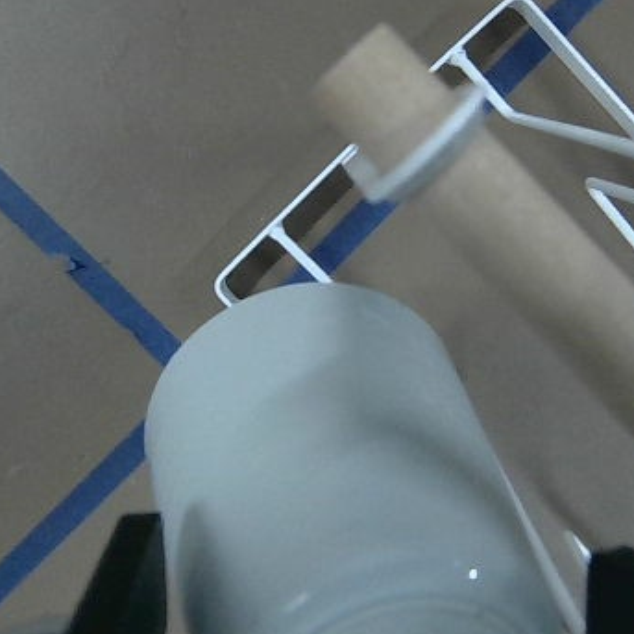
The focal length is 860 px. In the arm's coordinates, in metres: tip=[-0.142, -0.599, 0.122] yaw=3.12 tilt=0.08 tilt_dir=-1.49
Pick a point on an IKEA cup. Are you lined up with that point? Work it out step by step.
IKEA cup: pixel (324, 437)
Spot straight below the gripper: (373, 542)
Gap right in the image ≈ -0.008 m
Gap up in the image ≈ 0.023 m
Image right, in the arm's axes = (cos(yaw), sin(yaw)) = (cos(3.12), sin(3.12)) = (-1.000, 0.022)
Image up, in the arm's axes = (-sin(yaw), cos(yaw)) = (-0.022, -1.000)
Move = gap right × image right + gap up × image up = -0.008 × (-1.000, 0.022) + 0.023 × (-0.022, -1.000) = (0.007, -0.023) m
New position = tip + move = (-0.142, -0.599) + (0.007, -0.023) = (-0.135, -0.622) m
Length of the move = √(0.007² + (-0.023)²) = 0.024 m
Lined up (within 0.02 m)? 0.024 ≥ 0.02, so no
